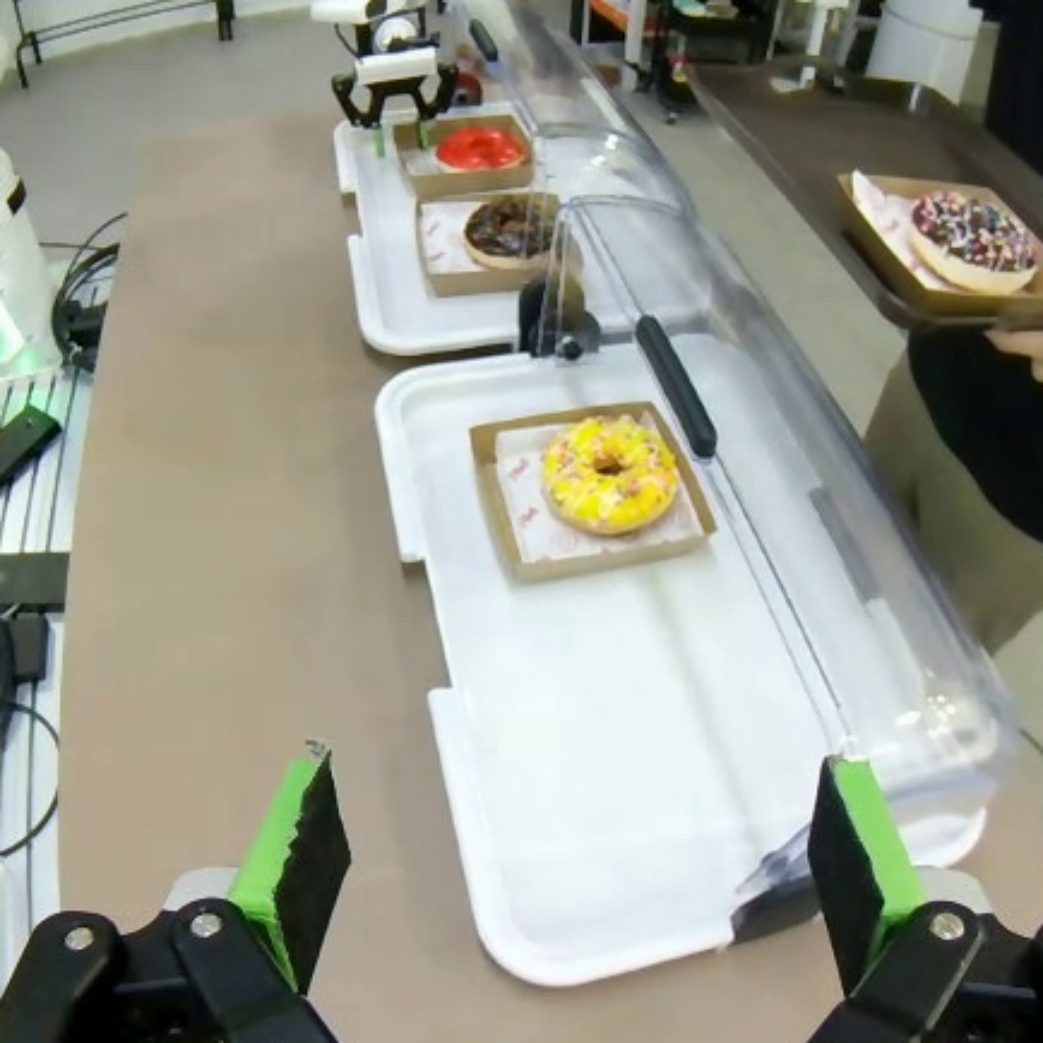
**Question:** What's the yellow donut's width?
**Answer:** 9.3 centimetres

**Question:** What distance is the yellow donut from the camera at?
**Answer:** 61.0 centimetres

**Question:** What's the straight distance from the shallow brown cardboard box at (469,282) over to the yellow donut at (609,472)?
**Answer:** 24.6 centimetres

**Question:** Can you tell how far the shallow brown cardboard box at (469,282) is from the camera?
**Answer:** 74.0 centimetres

